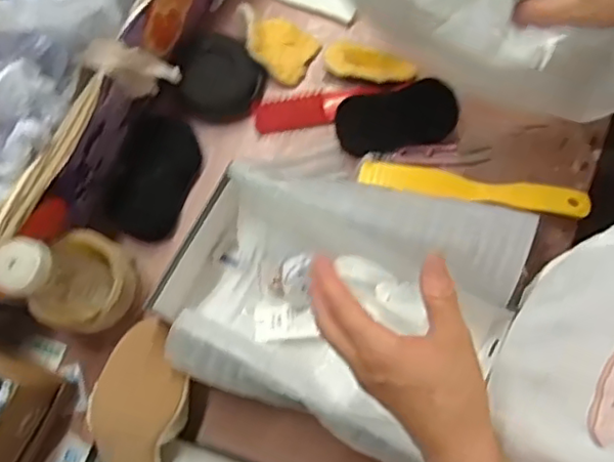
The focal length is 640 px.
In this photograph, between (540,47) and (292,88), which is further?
(292,88)

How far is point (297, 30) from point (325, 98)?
8.3cm

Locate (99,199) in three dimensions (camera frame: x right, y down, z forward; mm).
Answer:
(-209, -32, 659)

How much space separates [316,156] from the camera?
670 mm

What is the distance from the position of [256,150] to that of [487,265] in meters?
0.294

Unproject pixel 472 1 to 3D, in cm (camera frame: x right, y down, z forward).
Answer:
(13.3, -18.4, 50.5)

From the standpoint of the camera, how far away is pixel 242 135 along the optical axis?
702 mm

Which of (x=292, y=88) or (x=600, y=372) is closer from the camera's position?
(x=600, y=372)

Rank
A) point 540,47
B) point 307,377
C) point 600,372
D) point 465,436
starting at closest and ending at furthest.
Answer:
1. point 600,372
2. point 465,436
3. point 540,47
4. point 307,377

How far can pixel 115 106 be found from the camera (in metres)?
0.604

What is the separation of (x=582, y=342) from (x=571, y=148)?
0.343 metres

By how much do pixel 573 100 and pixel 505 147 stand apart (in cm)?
9.7

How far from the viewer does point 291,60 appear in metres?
0.696

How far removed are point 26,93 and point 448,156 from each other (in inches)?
15.89

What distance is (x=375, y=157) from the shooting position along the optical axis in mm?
653

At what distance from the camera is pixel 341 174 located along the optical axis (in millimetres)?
661

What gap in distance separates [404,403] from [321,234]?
0.806 feet

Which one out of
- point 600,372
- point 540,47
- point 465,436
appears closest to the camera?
point 600,372

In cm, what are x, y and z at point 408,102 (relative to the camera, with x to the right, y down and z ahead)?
(10.4, -13.1, 64.7)

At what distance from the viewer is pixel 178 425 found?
0.593 meters

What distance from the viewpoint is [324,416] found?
0.536 m

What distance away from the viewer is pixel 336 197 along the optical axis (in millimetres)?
573

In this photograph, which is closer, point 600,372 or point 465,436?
point 600,372
